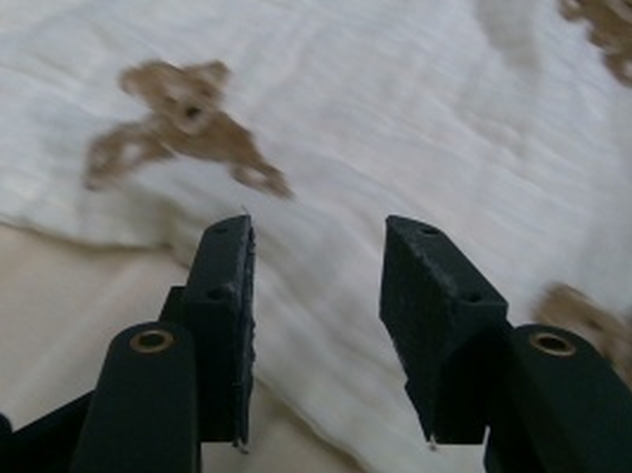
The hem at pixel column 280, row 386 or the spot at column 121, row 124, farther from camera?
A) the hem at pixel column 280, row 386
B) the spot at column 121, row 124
B
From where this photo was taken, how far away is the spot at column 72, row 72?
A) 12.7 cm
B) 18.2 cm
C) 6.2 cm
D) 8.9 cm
B
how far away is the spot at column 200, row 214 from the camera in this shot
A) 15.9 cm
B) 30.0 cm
A
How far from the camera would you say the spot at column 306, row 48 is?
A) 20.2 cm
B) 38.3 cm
A
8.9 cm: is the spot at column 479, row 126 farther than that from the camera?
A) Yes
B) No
A
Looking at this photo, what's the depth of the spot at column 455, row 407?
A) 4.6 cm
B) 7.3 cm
B
